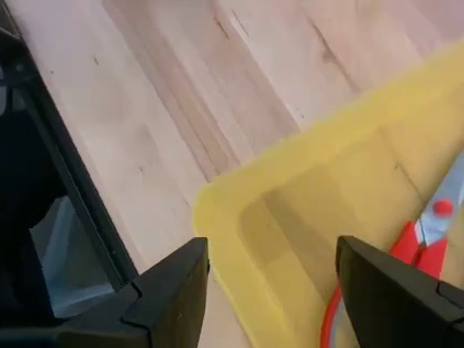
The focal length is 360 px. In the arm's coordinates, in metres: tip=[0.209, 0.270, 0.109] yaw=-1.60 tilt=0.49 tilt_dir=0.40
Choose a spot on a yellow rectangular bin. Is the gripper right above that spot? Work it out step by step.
Yellow rectangular bin: at (358, 177)
Where the gripper would land: (303, 239)
Offset right in the image ≈ 0.034 m
Offset up in the image ≈ 0.038 m
Image right, in the arm's axes = (cos(yaw), sin(yaw)) = (cos(-1.60), sin(-1.60)) = (-0.029, -1.000)
Image up, in the arm's axes = (-sin(yaw), cos(yaw)) = (1.000, -0.029)
Move = offset right × image right + offset up × image up = 0.034 × (-0.029, -1.000) + 0.038 × (1.000, -0.029) = (0.037, -0.035) m
Goal = tip + move = (0.209, 0.270) + (0.037, -0.035) = (0.246, 0.235) m
Distance to move = √(0.037² + (-0.035)²) = 0.051 m
Lined up (within 0.02 m)? 0.051 ≥ 0.02, so no
